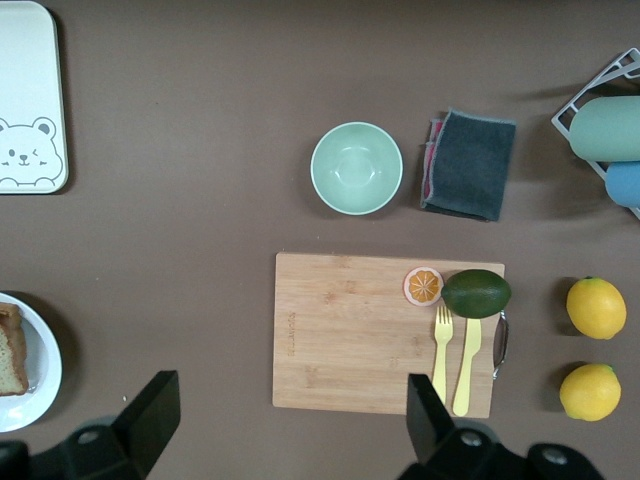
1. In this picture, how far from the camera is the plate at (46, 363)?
~23.3 in
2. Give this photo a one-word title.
Tabletop
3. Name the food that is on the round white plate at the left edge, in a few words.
A slice of bread
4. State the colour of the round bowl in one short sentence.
The bowl is light green.
